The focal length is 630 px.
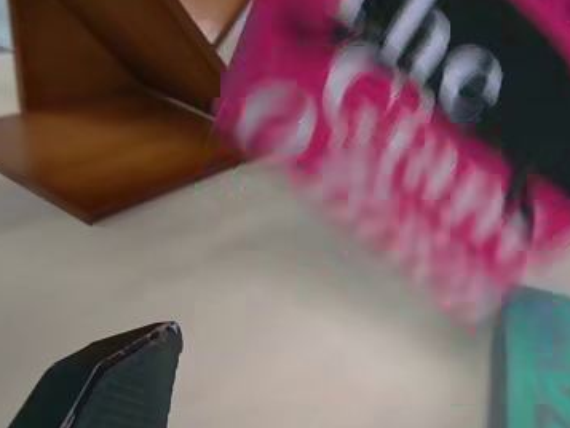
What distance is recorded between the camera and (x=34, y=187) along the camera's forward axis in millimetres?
469

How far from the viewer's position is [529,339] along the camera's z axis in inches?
12.70

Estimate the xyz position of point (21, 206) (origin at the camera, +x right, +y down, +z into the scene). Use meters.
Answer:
(-0.183, -0.004, 0.453)

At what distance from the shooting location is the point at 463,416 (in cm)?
31.3

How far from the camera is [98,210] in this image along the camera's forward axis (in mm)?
444

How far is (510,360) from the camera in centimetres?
30.7

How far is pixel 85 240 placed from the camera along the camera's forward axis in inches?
16.65

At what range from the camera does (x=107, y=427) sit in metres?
0.07

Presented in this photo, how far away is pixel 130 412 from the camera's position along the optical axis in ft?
0.27

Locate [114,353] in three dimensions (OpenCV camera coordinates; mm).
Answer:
(-22, 18, 82)

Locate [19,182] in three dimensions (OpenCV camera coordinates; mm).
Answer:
(-194, -22, 479)

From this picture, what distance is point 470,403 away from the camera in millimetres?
322
